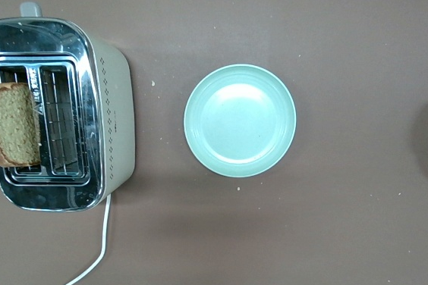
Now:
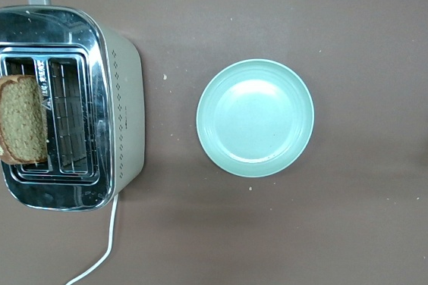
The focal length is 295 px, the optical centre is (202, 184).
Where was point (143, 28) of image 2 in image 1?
[131, 37]
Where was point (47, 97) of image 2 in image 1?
[39, 102]
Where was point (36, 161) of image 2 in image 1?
[29, 164]
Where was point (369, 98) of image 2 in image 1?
[348, 99]
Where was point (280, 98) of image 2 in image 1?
[263, 101]
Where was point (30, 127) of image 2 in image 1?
[23, 132]
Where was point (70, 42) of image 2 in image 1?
[60, 51]
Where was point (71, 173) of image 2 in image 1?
[63, 175]
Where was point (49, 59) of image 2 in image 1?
[41, 67]
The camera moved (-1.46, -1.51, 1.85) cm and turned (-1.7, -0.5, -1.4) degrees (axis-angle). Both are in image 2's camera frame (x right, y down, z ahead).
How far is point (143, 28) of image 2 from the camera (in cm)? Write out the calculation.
In image 1: (131, 37)
Lens distortion: small
Without the rotation = (131, 37) rotated by (1.7, 0.5, 1.4) degrees = (136, 25)
Shift in x = 136 - 143 = -7 px, too small to triangulate
Depth: about 48.8 cm
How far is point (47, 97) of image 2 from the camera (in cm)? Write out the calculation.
In image 1: (39, 102)
Lens distortion: small
Without the rotation = (39, 102) rotated by (1.7, 0.5, 1.4) degrees = (43, 89)
Shift in y = 89 - 97 = -8 px, too small to triangulate
Depth: about 35.0 cm
